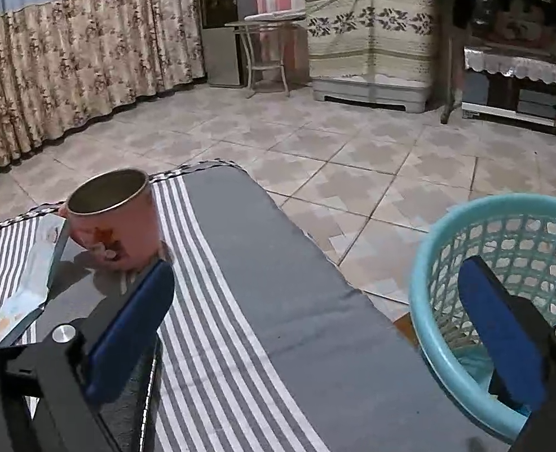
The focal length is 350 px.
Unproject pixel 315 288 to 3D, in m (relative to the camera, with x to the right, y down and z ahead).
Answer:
(0.027, 0.047, 0.257)

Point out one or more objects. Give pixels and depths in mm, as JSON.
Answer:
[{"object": "grey striped mat", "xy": [259, 339], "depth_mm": 223}, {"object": "pink metal mug", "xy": [114, 218], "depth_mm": 244}]

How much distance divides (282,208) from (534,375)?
1.145 m

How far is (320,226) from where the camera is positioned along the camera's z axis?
1.100m

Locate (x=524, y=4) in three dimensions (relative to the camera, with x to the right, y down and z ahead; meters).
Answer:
(1.201, -1.036, 1.121)

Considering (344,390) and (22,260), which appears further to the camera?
(22,260)

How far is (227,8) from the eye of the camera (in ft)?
7.480

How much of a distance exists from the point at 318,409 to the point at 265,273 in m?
0.121

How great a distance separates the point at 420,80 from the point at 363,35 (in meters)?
0.412

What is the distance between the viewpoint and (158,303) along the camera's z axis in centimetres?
10.1

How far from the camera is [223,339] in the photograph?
0.740 feet

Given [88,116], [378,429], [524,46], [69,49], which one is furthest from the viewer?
[88,116]

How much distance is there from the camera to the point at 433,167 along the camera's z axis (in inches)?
51.40

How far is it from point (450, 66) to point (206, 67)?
1939 millimetres

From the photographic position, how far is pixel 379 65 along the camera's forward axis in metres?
1.739

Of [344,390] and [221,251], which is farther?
[221,251]

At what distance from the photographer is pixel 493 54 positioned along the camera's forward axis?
1.416 m

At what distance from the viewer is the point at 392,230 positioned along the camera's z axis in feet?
3.405
